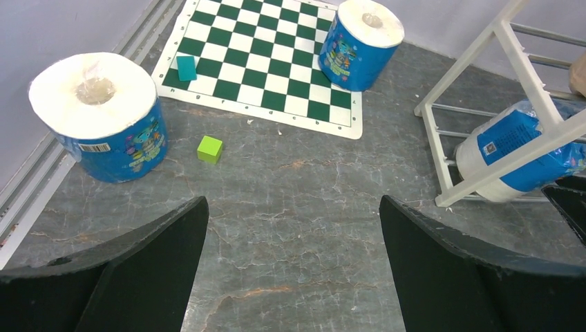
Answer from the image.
The side-to-side move that centers the gripper on the roll at column 92, row 93 is 20.0 centimetres to the left.
From the hand's current position, the small teal block at column 186, row 61 is to the left.
Straight-line range from the fingertips to the small green cube: 26.6 centimetres.
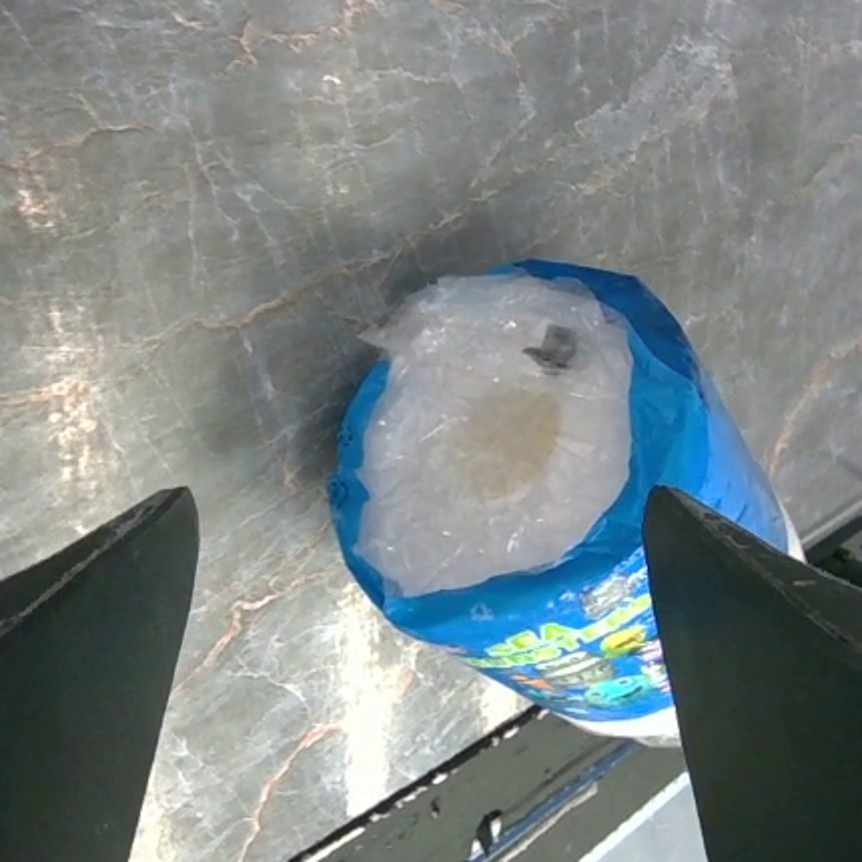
The side-to-side move that centers the gripper on the blue-wrapped paper towel roll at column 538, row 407 is 2.8 centimetres to the right.
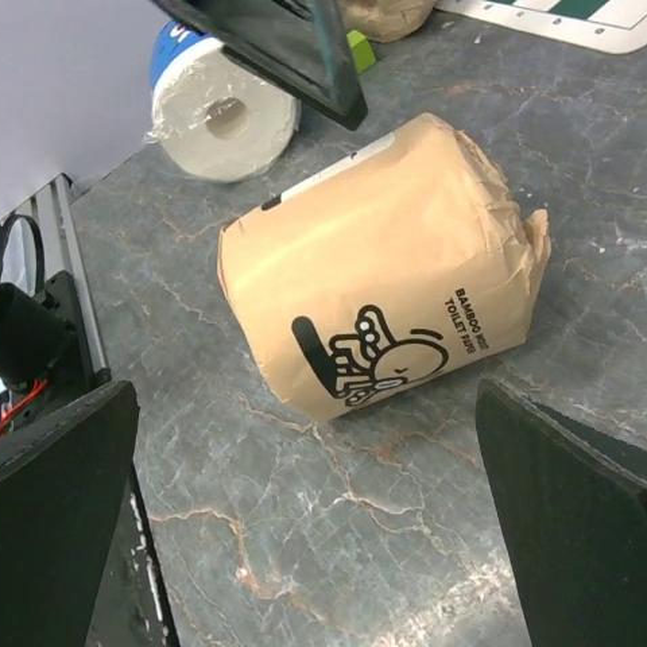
The side-to-side move that centers the gripper on the tan paper-wrapped roll at column 383, row 263 is 3.0 centimetres to the right.
